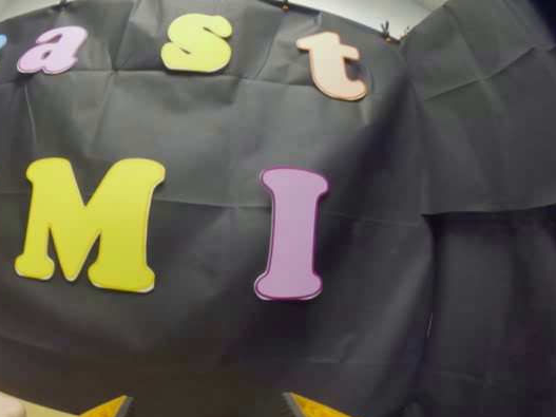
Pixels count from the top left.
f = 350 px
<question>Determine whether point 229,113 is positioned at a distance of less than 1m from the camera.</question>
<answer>Yes.</answer>
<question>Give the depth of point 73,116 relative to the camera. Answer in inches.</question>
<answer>Approx. 28.4in.</answer>
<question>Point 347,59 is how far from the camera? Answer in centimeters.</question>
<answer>Approx. 97.8cm.</answer>
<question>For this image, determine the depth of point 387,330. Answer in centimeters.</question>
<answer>Approx. 80.5cm.</answer>
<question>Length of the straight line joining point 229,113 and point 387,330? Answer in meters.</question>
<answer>Approx. 0.716m.</answer>
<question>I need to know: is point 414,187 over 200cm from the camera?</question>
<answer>No.</answer>
